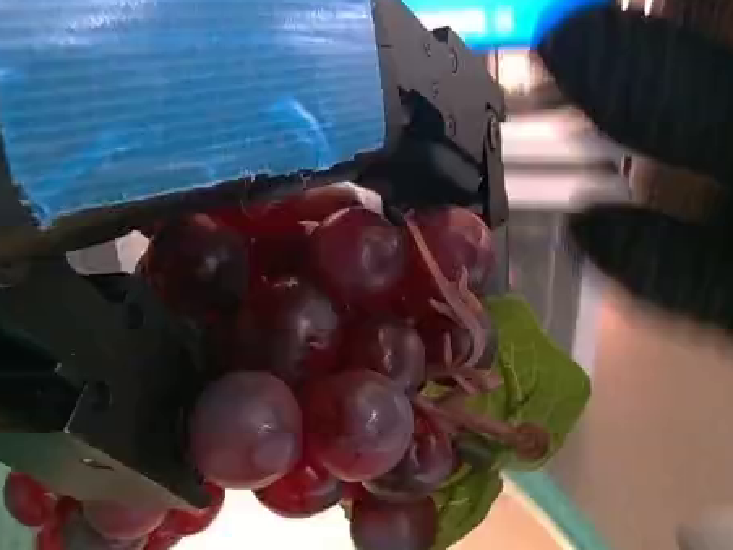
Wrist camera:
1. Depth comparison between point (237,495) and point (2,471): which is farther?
Point (2,471).
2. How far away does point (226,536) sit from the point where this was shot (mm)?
Around 315 millimeters.
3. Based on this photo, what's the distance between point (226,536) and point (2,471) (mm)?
Around 181 millimeters.
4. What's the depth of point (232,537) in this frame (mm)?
Around 317 millimeters.
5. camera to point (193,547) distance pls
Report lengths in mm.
Around 308 millimeters.
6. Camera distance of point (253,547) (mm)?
Around 321 millimeters.
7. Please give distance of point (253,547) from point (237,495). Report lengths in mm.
Around 30 millimeters.
